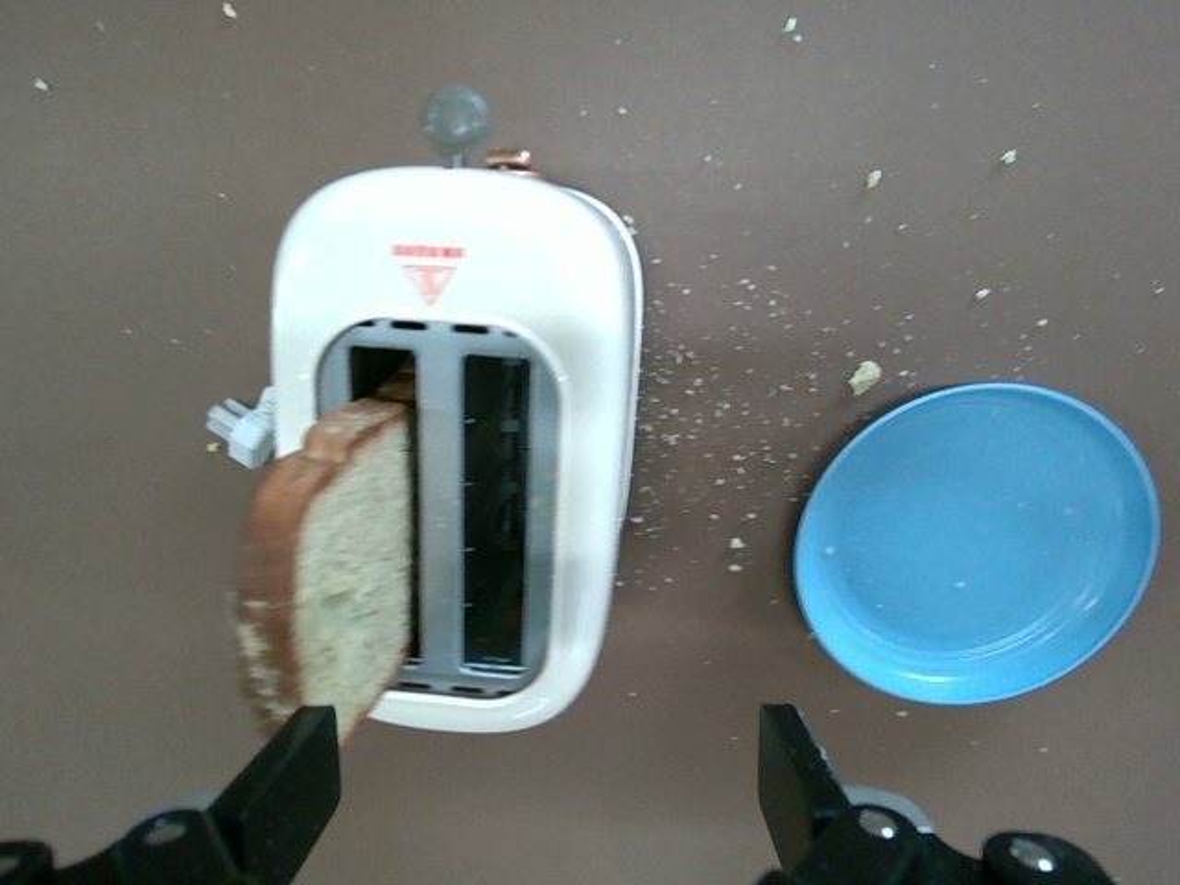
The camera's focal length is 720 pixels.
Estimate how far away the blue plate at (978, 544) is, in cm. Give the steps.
Actual span ≈ 19.8 cm
Edges: (812, 625), (1142, 460)
Span in the image = sqrt((1142 - 812)^2 + (625 - 460)^2) = 369 px
Depth = focal length * actual span / span in the image = 720 * 19.8 / 369 = 38.6 cm
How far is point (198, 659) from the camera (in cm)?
48.4
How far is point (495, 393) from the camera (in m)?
0.278
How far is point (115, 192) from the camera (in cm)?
39.6
